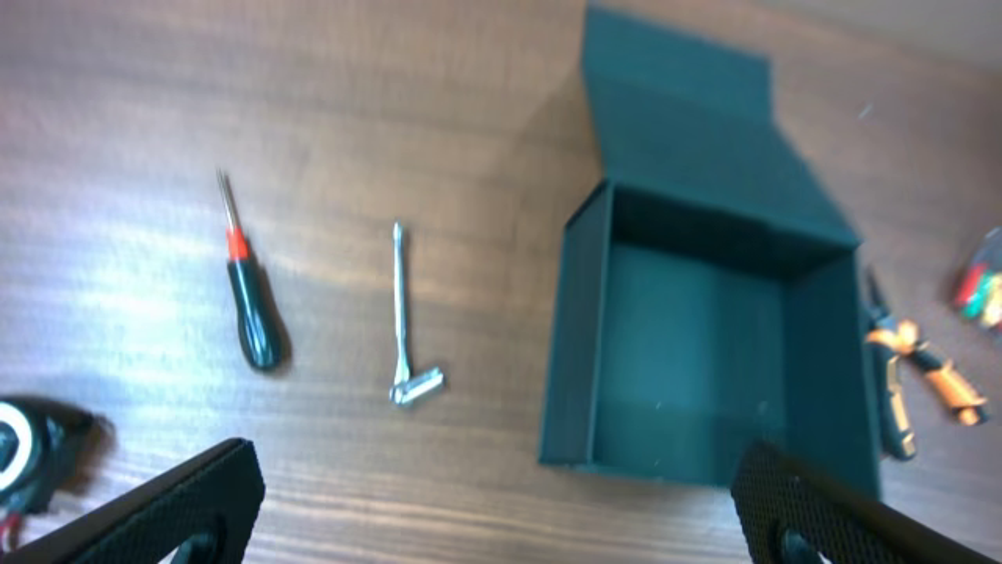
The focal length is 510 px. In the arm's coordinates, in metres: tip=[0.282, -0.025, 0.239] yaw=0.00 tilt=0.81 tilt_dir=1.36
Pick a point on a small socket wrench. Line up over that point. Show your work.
Small socket wrench: pixel (412, 389)
Where the gripper would land: (416, 458)
Error right in the image ≈ -0.005 m
Error up in the image ≈ 0.042 m
Image right, in the arm's axes = (cos(yaw), sin(yaw)) = (cos(0.00), sin(0.00)) = (1.000, 0.000)
Image up, in the arm's axes = (-sin(yaw), cos(yaw)) = (0.000, 1.000)
Move = error right × image right + error up × image up = -0.005 × (1.000, 0.000) + 0.042 × (0.000, 1.000) = (-0.005, 0.042) m
Goal = tip + move = (0.282, -0.025) + (-0.005, 0.042) = (0.277, 0.017) m
Distance to move = √((-0.005)² + 0.042²) = 0.042 m
Lined up to begin with (within 0.02 m)? 0.042 ≥ 0.02, so no
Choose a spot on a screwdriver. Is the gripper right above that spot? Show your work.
Screwdriver: pixel (255, 315)
Where the gripper would land: (416, 458)
Error right in the image ≈ -0.105 m
Error up in the image ≈ 0.083 m
Image right, in the arm's axes = (cos(yaw), sin(yaw)) = (cos(0.00), sin(0.00)) = (1.000, 0.000)
Image up, in the arm's axes = (-sin(yaw), cos(yaw)) = (0.000, 1.000)
Move = error right × image right + error up × image up = -0.105 × (1.000, 0.000) + 0.083 × (0.000, 1.000) = (-0.105, 0.083) m
Goal = tip + move = (0.282, -0.025) + (-0.105, 0.083) = (0.177, 0.058) m
Distance to move = √((-0.105)² + 0.083²) = 0.134 m
Lined up (within 0.02 m)? 0.134 ≥ 0.02, so no
